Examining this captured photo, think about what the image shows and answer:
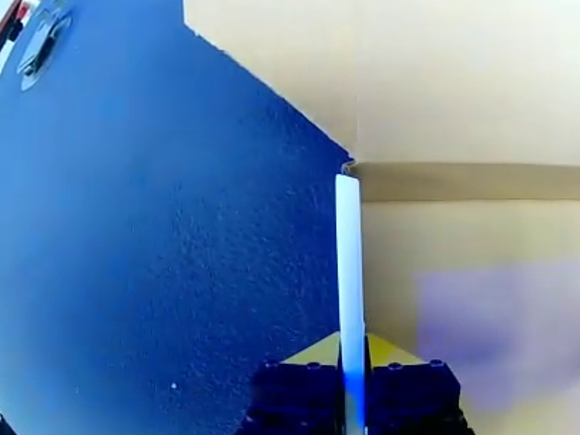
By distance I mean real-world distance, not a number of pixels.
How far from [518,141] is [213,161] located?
0.129m

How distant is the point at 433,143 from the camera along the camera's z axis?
101 millimetres

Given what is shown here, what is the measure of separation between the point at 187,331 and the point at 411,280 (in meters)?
0.099

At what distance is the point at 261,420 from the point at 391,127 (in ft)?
0.349

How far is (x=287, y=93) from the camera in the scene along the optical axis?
127mm

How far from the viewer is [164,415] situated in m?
0.124

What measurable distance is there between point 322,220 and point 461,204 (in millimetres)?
54

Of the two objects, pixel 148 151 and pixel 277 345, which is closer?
pixel 277 345

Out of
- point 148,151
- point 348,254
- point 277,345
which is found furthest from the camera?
point 148,151

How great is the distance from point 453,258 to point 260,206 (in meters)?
0.079

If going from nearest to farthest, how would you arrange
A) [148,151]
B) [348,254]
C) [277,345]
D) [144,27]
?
[348,254] < [277,345] < [148,151] < [144,27]

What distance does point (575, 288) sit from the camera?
0.082 m

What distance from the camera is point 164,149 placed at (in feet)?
0.456

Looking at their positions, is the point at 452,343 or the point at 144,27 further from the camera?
the point at 144,27

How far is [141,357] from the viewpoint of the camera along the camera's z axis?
0.427ft

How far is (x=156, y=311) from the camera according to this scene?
0.130 meters

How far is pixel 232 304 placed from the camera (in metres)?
0.121

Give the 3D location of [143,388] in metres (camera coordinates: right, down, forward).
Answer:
(-0.084, 0.088, 0.129)

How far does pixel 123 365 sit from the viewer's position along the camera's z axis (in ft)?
0.437

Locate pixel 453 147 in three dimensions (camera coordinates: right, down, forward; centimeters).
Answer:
(6.0, -2.7, 9.8)

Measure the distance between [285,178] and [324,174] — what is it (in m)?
0.016

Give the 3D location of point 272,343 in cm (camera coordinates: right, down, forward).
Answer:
(-0.9, 5.0, 11.5)

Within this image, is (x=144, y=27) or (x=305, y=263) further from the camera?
(x=144, y=27)
